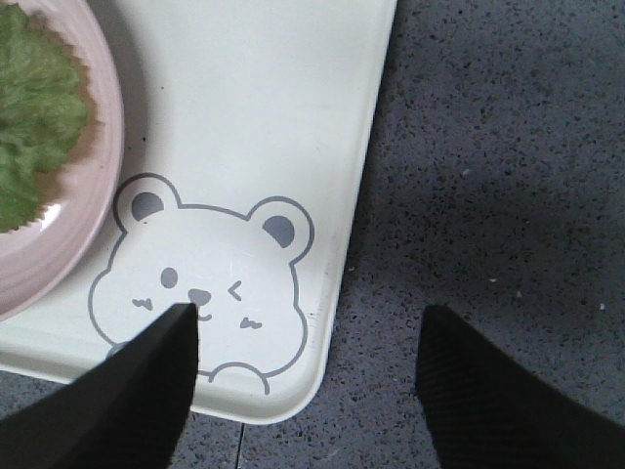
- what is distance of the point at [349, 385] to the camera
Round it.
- approx. 25 cm
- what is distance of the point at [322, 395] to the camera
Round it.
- approx. 25 cm
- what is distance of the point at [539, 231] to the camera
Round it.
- approx. 23 cm
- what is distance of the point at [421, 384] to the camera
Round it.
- approx. 12 cm
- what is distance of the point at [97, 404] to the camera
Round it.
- approx. 7 cm
